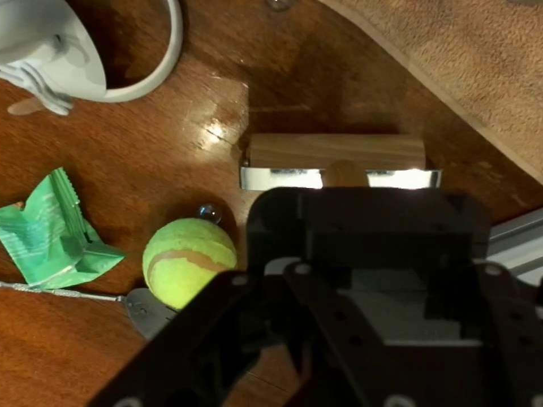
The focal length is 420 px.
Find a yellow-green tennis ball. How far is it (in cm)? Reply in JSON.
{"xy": [185, 260], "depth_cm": 26.3}
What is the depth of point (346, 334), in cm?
8.9
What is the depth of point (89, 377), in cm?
35.1
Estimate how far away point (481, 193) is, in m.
0.330
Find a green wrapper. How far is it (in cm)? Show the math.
Location: (53, 234)
Opposite edges: (26, 201), (84, 283)
Apparent size = √((84 − 26)² + (283 − 201)²) = 100 px
Real size ≈ 6.6 cm
Distance = focal length × real size ÷ apparent size = 420 × 6.6 ÷ 100 = 27.7 cm
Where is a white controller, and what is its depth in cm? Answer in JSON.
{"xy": [35, 51], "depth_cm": 19.5}
